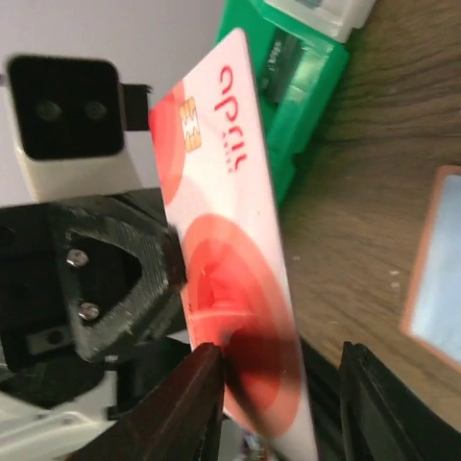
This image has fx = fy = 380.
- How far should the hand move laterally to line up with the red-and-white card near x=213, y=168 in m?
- left 0.015 m
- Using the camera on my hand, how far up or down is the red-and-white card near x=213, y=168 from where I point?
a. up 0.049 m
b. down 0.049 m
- a.
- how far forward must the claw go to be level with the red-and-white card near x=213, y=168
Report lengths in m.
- 0.007 m
